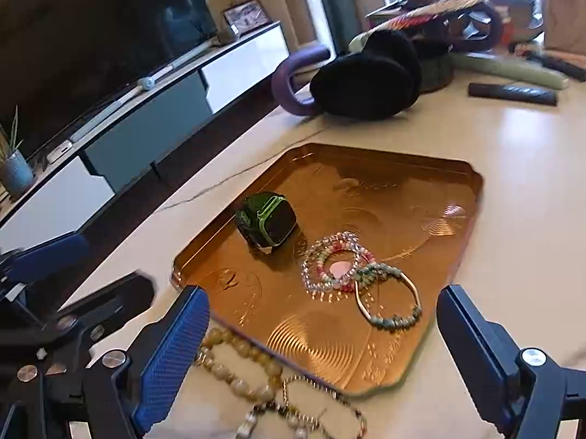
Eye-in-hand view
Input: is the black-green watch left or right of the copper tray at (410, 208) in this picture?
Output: left
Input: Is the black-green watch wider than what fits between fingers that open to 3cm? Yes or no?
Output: Yes.
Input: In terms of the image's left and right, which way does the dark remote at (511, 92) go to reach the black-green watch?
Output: left
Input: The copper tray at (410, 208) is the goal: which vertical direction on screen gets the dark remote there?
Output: down
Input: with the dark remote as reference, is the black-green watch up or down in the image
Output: down
